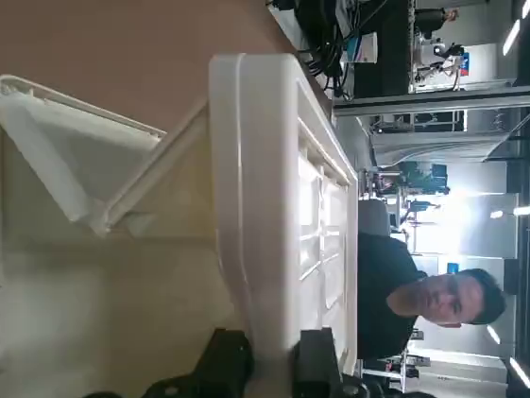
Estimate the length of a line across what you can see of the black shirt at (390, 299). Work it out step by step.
Physical size ≈ 44.1 cm
Opposite edges: (390, 356), (391, 238)
Size in the image = √((391 − 390)² + (356 − 238)²) = 118 px
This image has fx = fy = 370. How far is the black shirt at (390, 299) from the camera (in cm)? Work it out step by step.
Depth = focal length × physical size / size in the image = 370 × 44.1 / 118 = 138.3 cm
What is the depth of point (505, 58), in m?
5.59
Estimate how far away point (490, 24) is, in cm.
566.0
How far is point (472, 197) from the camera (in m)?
6.09
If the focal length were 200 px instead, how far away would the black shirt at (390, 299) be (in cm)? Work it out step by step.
Depth = focal length × physical size / size in the image = 200 × 44.1 / 118 = 74.7 cm
